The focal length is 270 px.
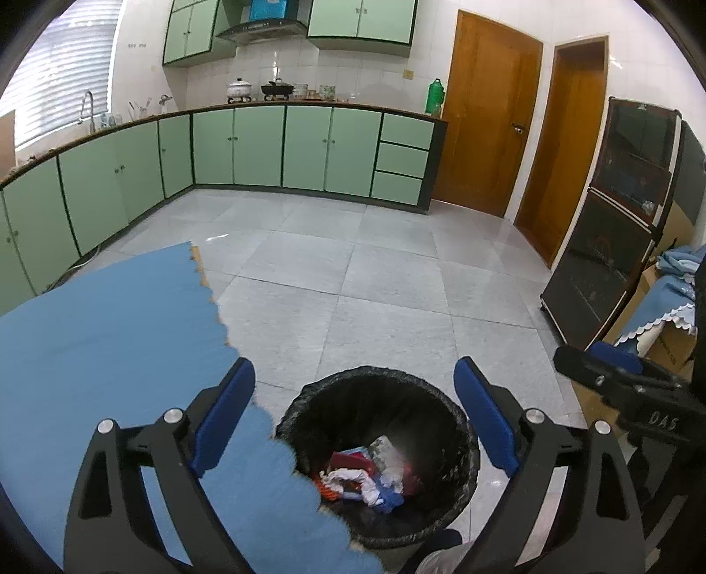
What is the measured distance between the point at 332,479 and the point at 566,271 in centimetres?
133.8

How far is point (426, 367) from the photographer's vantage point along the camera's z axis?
88.5cm

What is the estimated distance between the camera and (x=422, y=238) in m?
1.686

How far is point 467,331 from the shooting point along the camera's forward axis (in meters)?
1.045

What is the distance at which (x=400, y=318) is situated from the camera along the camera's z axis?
1.067m

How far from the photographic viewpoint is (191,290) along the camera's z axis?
11.47 inches

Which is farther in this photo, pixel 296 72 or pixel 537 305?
pixel 296 72

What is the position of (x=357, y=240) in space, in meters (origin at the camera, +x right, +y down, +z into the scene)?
(0.005, -0.281, 1.544)

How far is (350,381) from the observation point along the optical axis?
477mm

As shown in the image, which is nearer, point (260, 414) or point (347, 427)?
point (260, 414)

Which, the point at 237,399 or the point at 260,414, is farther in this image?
the point at 260,414

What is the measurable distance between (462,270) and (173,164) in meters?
2.335

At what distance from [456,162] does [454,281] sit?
152.6 centimetres

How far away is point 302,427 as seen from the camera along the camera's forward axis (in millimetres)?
417

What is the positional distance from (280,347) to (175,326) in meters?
0.654

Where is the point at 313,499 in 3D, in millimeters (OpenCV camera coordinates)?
(-29, 141, 141)

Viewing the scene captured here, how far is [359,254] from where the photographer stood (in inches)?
56.07

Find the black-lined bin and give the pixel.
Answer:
[459,415]

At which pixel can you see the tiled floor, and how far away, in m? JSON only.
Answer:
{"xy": [388, 283], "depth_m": 1.250}
